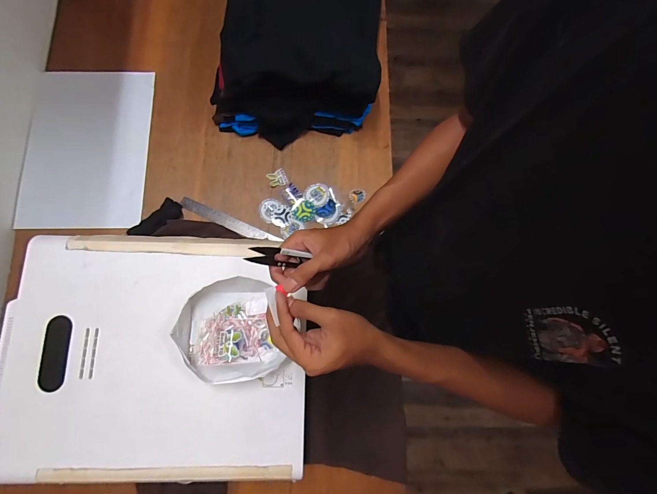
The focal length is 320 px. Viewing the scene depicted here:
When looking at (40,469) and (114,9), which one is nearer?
(40,469)

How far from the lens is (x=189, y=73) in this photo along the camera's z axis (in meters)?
0.82

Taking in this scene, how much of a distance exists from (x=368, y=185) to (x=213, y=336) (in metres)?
0.49

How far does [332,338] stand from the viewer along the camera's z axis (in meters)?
0.35

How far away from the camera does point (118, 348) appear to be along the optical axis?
53.9cm

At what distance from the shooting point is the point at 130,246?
0.57 m

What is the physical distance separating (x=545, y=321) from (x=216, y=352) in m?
0.47

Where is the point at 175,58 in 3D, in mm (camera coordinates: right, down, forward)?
(-397, -485, 814)

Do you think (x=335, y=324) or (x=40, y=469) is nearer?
(x=335, y=324)

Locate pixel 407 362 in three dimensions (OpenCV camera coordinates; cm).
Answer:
(9.1, 13.2, 36.1)

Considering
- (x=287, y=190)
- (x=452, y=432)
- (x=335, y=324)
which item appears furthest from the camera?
(x=452, y=432)

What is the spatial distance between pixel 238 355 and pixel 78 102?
0.79 meters

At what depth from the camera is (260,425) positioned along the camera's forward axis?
1.781ft

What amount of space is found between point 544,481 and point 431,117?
1.81m

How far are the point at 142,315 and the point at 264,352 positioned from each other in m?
0.22

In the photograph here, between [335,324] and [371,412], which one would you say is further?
[371,412]

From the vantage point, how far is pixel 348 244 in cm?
39.8

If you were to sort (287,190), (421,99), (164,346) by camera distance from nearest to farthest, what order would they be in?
(164,346) < (287,190) < (421,99)

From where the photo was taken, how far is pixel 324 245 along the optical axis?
0.40 metres

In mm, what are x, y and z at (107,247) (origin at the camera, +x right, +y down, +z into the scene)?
(-399, 1, 569)

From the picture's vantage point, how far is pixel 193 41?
83.8 cm

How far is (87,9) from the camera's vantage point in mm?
884

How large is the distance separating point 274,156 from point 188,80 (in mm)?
311
